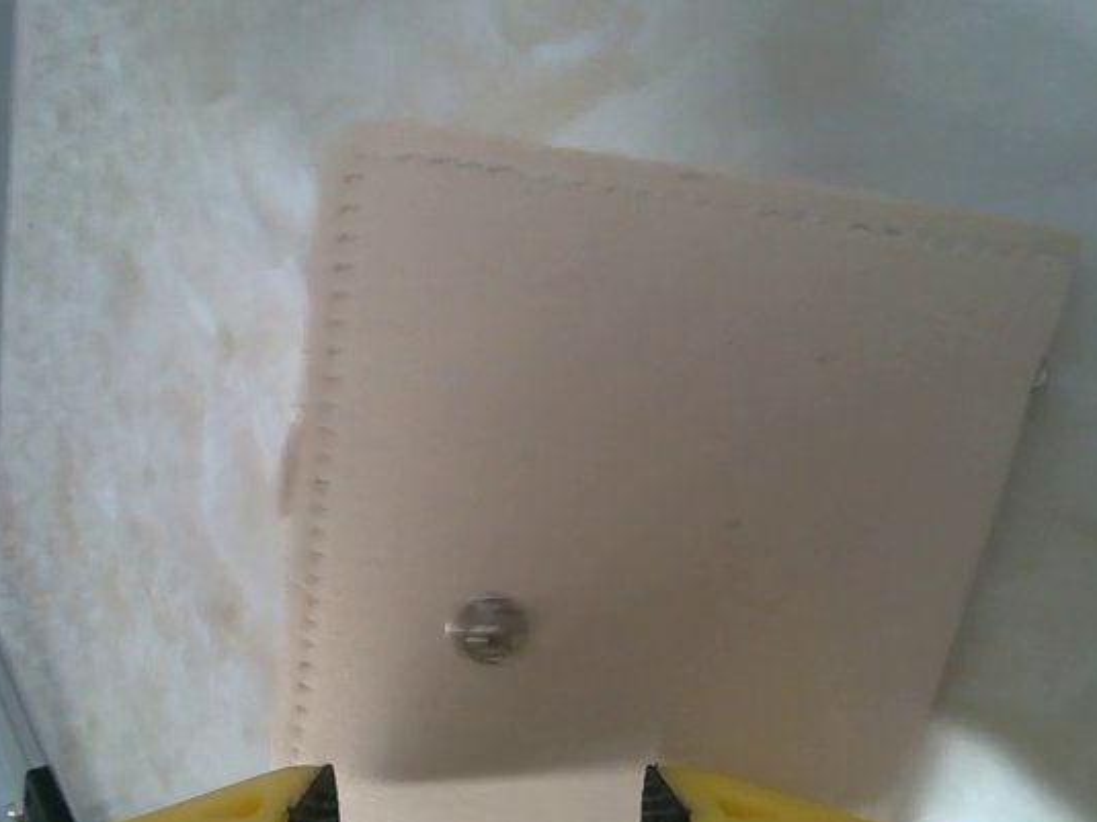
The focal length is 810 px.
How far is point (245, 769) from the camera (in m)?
0.253
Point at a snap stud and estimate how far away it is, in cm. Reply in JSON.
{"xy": [486, 628], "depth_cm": 9.1}
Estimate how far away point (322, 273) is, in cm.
8.2
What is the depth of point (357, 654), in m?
0.094
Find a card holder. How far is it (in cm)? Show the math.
Pixel: (692, 451)
Endpoints: (292, 530), (955, 629)
Size in the image = sqrt((955 - 292)^2 + (629 - 530)^2) = 670 px
Real size: about 7.7 cm
Distance from the camera = focal length * real size / size in the image = 810 * 7.7 / 670 = 9.3 cm
